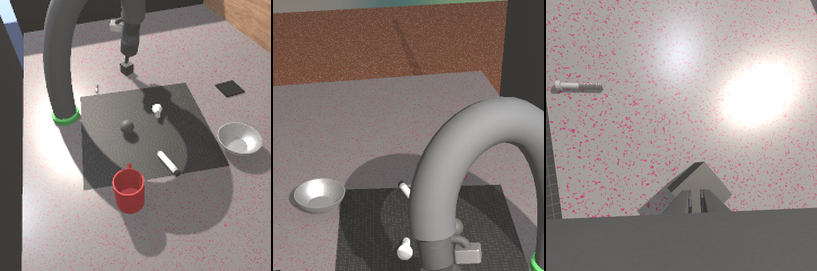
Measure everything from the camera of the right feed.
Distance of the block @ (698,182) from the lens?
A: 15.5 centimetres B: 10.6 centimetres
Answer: A
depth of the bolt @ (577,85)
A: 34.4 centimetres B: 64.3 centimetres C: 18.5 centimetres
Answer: C
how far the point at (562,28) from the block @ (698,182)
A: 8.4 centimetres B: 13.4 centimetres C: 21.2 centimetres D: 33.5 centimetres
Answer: C
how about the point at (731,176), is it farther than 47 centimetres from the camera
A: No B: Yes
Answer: A
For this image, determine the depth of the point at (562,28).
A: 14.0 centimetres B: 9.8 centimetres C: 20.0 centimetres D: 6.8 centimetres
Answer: C
